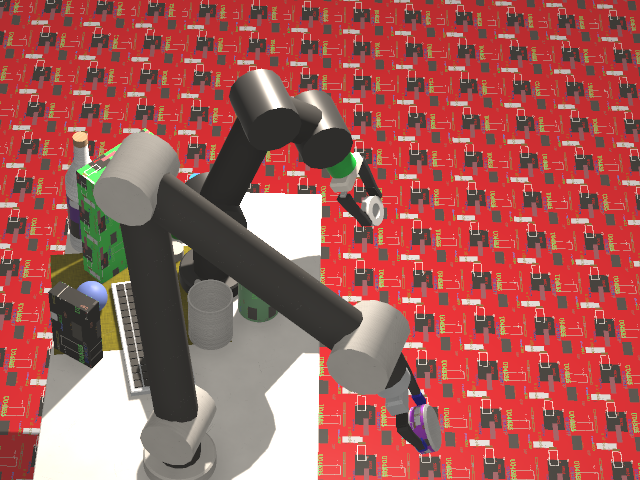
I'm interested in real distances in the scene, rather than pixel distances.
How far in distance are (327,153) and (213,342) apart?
44.6 centimetres

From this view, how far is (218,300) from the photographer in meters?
3.956

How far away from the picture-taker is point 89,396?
3843 mm

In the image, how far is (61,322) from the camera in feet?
12.632

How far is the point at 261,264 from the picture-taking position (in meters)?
3.177

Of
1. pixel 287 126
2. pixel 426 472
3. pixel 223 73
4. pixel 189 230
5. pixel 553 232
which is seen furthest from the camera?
pixel 223 73

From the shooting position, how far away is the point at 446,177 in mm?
5350

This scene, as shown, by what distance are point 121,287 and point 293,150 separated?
1464 millimetres

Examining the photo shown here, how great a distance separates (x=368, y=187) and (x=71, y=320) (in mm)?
704

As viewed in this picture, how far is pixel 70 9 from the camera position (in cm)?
581.1

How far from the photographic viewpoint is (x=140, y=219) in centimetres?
319.7

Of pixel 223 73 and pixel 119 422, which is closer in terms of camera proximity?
pixel 119 422

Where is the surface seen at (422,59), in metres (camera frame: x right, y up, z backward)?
(0.301, 0.530, -5.698)

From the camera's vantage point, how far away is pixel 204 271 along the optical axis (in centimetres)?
400.7

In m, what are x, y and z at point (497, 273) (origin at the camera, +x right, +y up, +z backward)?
(0.467, -0.088, -5.101)

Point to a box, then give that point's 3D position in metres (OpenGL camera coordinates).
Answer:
[76, 324], at (-0.480, -0.166, -3.822)

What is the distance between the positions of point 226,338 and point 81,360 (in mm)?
295

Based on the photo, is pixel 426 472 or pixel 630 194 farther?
pixel 630 194
